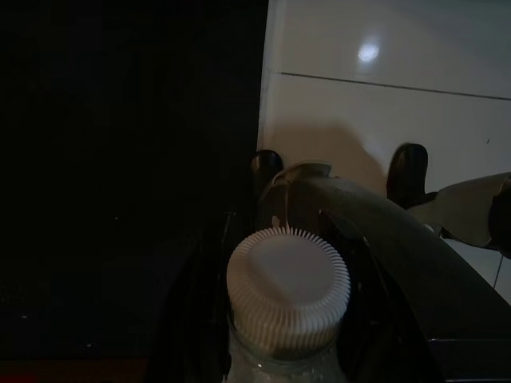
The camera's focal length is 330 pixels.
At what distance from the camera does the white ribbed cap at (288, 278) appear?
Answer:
0.072 metres
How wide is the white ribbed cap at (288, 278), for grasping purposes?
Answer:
0.026 metres
